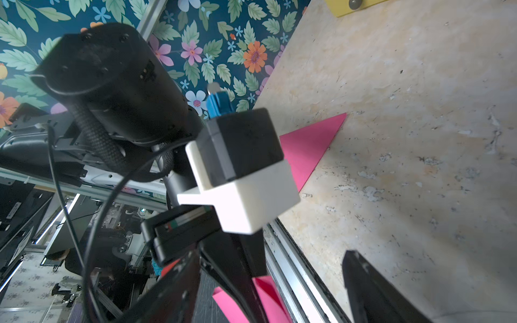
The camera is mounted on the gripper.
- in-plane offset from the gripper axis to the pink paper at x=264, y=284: 0.2 cm left and 4.1 cm down
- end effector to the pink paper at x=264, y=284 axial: 1.2 cm
